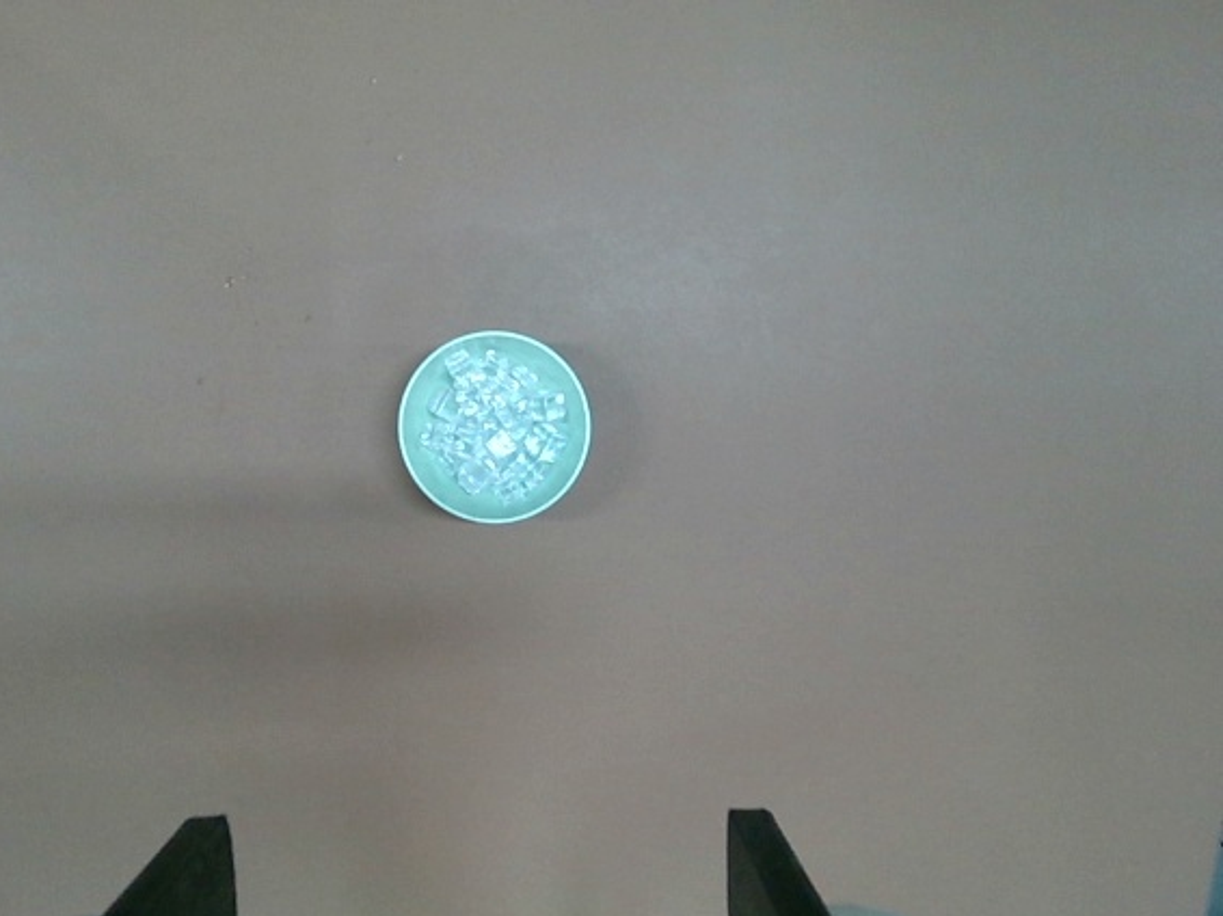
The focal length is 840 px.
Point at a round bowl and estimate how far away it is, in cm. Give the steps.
Pixel: (426, 454)
Edges: (398, 427), (590, 427)
Span in the image = 590 − 398 = 192 px
True span ≈ 13.6 cm
Depth = focal length × true span ÷ span in the image = 840 × 13.6 ÷ 192 = 59.5 cm
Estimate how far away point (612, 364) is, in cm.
63.1
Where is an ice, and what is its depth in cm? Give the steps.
Pixel: (493, 422)
Edges: (429, 399), (560, 455)
Span in the image = √((560 − 429)² + (455 − 399)²) = 142 px
True span ≈ 10.3 cm
Depth = focal length × true span ÷ span in the image = 840 × 10.3 ÷ 142 = 60.9 cm
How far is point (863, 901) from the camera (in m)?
0.723
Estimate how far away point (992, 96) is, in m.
0.603
